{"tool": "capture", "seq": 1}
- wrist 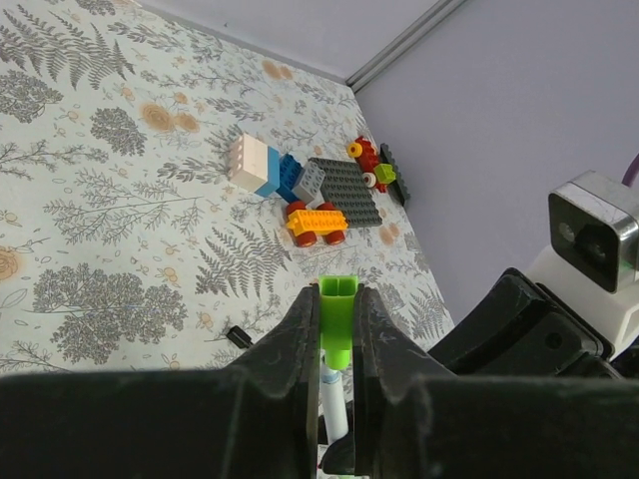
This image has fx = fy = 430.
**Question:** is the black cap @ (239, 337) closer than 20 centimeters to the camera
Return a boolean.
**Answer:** False

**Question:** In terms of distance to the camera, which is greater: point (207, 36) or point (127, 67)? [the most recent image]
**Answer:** point (207, 36)

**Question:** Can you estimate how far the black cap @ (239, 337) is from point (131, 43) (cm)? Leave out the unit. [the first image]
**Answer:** 39.2

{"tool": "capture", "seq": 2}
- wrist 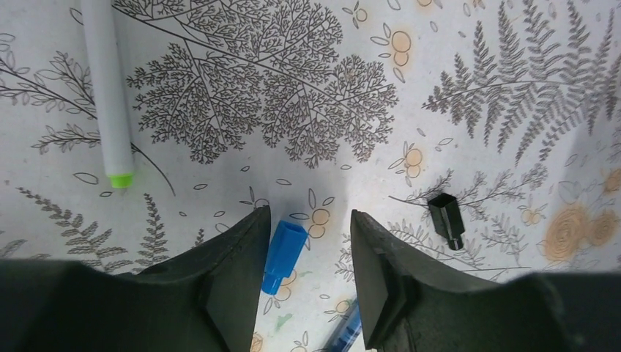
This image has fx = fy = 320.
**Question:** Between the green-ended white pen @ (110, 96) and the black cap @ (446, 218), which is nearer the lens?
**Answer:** green-ended white pen

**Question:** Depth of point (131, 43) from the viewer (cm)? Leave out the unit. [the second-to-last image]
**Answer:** 55.4

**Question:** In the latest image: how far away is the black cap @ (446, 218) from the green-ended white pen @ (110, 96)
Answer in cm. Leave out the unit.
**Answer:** 17.1

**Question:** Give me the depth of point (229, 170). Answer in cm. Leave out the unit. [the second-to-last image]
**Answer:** 57.5

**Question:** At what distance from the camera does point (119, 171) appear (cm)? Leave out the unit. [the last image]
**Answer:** 12.1

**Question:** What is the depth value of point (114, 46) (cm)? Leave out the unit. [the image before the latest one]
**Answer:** 53.3

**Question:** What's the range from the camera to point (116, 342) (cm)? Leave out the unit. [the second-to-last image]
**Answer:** 38.6

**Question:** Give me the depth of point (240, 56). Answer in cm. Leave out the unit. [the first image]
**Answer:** 70.8

